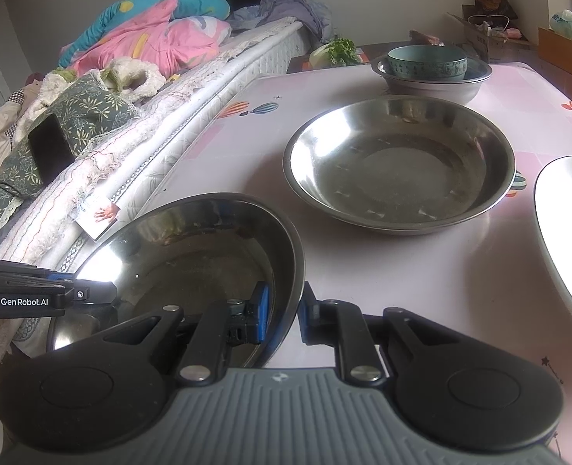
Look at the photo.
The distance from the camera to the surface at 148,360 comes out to 57 millimeters.
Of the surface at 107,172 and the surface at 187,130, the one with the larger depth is the surface at 187,130.
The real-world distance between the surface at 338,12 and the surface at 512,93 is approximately 1656 millimeters.
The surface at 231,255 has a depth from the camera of 194 millimeters.
